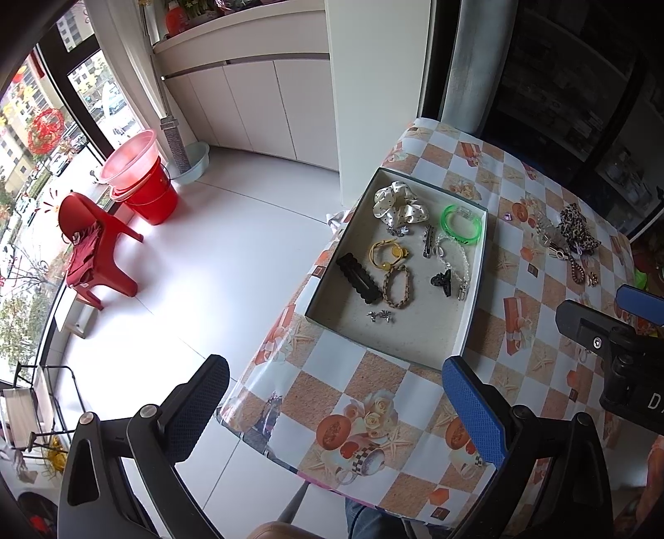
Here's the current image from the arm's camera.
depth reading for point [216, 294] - 1.014 meters
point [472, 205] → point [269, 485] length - 1.066 meters
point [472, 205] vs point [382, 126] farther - point [382, 126]
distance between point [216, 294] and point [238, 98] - 0.906 meters
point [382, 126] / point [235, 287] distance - 0.827 meters
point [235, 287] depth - 1.021 meters
